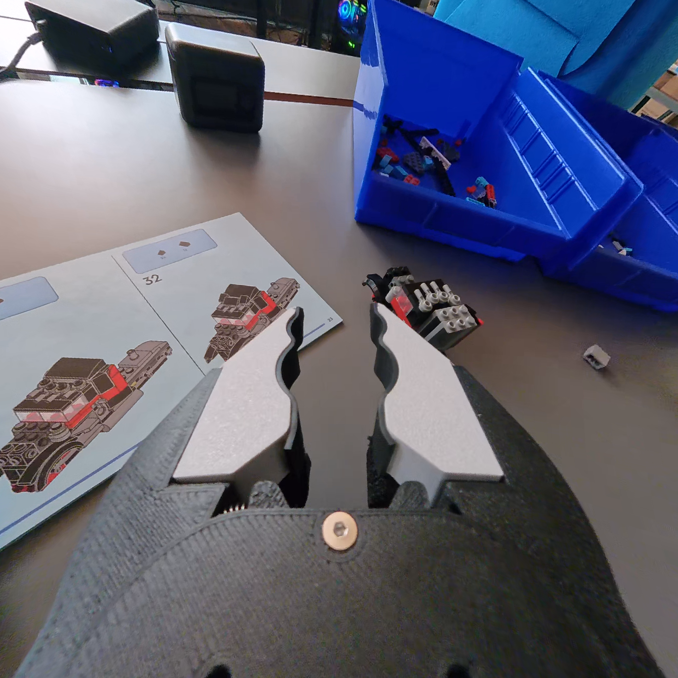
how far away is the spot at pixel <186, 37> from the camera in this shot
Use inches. 9.0 in from the camera.
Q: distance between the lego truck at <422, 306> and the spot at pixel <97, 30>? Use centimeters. It's about 39.1 cm.
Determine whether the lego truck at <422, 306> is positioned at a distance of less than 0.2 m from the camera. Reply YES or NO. YES
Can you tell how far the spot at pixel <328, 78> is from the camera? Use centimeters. Approximately 42.7 cm.
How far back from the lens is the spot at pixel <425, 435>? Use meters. It's roughly 0.071 m from the lens.
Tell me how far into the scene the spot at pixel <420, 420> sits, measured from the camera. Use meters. 0.075 m, roughly.
